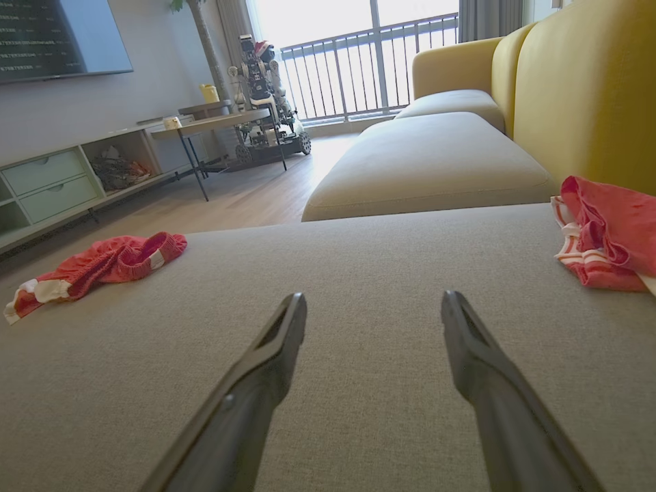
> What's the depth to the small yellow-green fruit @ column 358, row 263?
Not in this picture.
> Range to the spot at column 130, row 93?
286cm.
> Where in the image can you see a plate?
Not found.
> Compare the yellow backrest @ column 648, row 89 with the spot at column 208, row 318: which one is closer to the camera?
The spot at column 208, row 318.
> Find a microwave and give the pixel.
Can't see any microwave.
